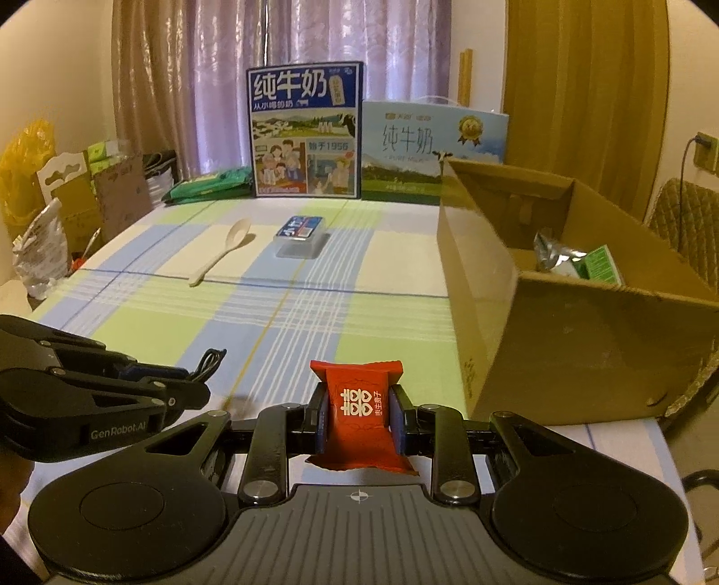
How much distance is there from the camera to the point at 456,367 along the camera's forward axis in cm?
28.8

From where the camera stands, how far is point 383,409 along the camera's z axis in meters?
0.13

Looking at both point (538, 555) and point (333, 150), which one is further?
point (333, 150)

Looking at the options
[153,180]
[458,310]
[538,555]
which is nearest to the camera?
[538,555]

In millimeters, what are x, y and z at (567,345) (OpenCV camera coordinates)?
(129, 21, 178)

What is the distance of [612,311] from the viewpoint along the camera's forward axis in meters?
0.16

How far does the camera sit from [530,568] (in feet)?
0.12

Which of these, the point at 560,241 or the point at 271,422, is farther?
the point at 560,241

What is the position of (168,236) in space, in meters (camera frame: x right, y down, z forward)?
(-0.335, -0.131, 0.518)

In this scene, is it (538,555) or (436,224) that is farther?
(436,224)

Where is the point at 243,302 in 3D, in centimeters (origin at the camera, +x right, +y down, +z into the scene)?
(-13.0, -1.0, 36.7)

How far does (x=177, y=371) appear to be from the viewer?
0.20 metres

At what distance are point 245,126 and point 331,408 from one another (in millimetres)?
1669

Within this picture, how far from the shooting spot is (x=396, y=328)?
331 millimetres

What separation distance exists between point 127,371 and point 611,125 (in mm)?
989

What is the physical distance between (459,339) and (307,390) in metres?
0.14

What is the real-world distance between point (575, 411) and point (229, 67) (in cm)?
177.1

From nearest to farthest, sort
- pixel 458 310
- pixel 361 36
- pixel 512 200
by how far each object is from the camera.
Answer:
1. pixel 458 310
2. pixel 512 200
3. pixel 361 36

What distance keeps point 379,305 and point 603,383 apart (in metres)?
0.24

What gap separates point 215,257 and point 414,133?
40.6 cm

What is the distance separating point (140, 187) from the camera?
47.00 inches

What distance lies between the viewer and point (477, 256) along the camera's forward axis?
242mm

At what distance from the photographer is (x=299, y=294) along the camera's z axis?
1.252 ft
